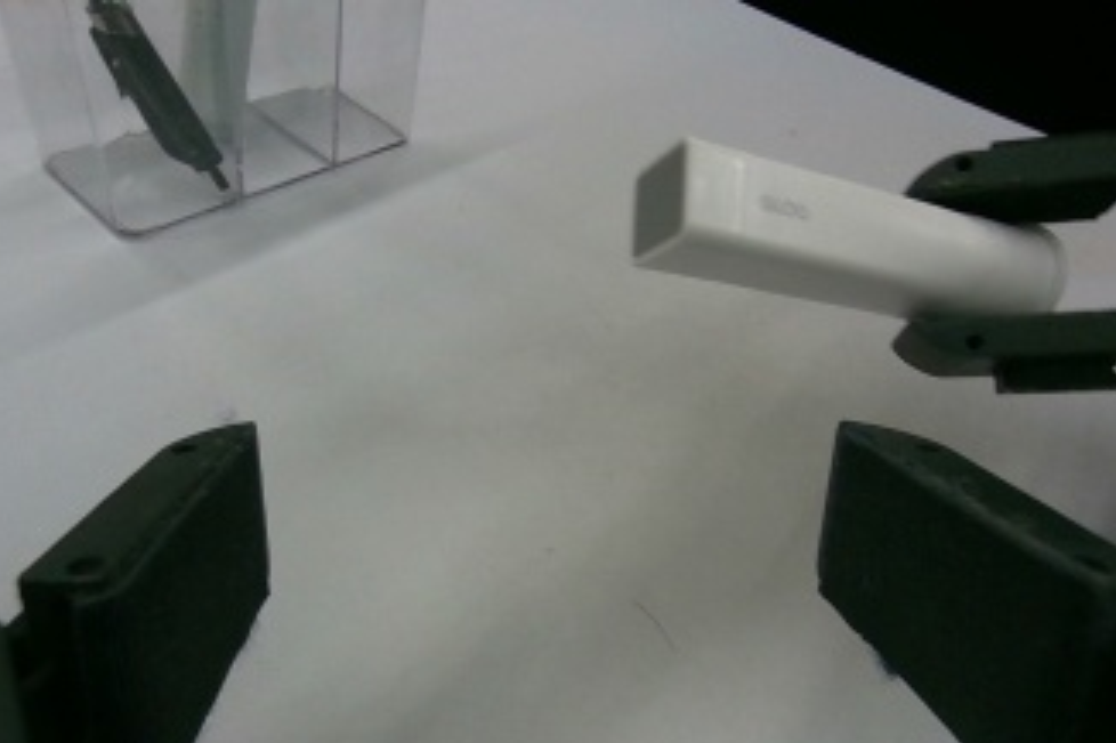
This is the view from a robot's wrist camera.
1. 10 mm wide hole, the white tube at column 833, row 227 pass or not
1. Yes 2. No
2
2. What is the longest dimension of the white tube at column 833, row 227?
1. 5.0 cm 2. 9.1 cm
2
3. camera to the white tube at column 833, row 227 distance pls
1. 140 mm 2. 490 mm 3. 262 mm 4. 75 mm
1
